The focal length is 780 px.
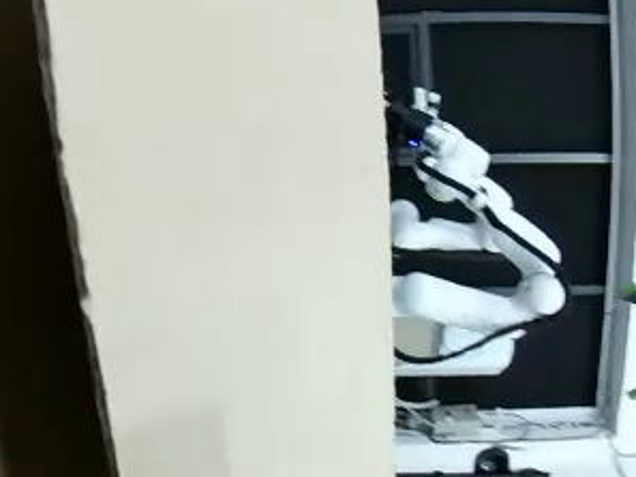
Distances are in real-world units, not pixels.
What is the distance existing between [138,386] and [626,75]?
16.488 ft

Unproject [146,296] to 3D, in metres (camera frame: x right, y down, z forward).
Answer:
(-0.026, 0.009, 0.115)

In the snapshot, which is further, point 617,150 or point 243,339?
point 617,150

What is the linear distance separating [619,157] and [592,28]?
0.838 metres

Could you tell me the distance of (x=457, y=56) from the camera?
4.841 m

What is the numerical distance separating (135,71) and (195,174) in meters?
0.022

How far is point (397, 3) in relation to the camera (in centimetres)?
478.0

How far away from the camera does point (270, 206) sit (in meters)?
0.154

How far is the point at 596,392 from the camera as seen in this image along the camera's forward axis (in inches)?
212.57

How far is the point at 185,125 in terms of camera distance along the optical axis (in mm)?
125

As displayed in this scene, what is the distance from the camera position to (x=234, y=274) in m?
0.141

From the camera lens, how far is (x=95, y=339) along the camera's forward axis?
105mm

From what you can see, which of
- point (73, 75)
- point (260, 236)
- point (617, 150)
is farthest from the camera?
point (617, 150)

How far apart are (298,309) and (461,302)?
2.112 meters

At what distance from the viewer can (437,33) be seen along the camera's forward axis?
481.0 centimetres

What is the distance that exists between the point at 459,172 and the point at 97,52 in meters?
2.045

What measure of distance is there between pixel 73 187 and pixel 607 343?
18.139 ft

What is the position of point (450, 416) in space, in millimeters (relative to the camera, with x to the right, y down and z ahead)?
(1069, 1384, 5989)

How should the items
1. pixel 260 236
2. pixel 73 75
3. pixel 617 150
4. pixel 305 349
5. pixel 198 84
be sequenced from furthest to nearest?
1. pixel 617 150
2. pixel 305 349
3. pixel 260 236
4. pixel 198 84
5. pixel 73 75

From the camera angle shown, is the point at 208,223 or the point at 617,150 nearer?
the point at 208,223

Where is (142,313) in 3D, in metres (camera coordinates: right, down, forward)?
(-0.026, 0.011, 0.115)

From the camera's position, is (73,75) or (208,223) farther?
(208,223)

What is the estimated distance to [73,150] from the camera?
3.94 inches
